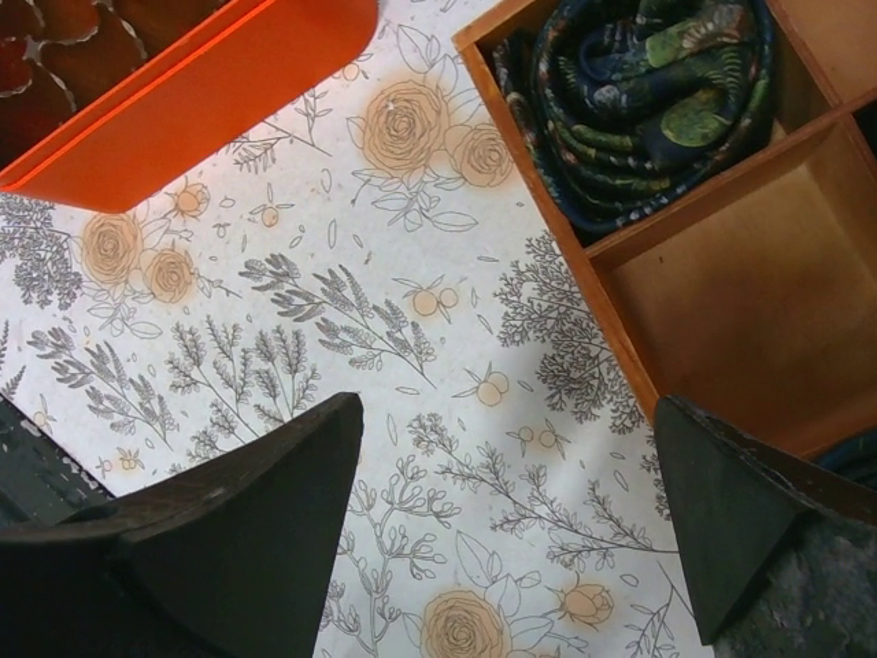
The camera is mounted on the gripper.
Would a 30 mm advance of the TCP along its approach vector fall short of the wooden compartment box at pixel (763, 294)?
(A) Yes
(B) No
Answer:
(A)
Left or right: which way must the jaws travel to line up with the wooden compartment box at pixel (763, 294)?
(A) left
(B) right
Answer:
(B)
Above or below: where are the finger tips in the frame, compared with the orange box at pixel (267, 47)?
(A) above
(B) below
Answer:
(B)
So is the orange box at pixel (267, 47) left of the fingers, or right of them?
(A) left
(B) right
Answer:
(A)
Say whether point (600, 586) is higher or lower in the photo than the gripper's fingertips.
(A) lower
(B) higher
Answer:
(A)
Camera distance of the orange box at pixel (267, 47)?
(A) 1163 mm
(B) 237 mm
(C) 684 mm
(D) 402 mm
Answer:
(B)
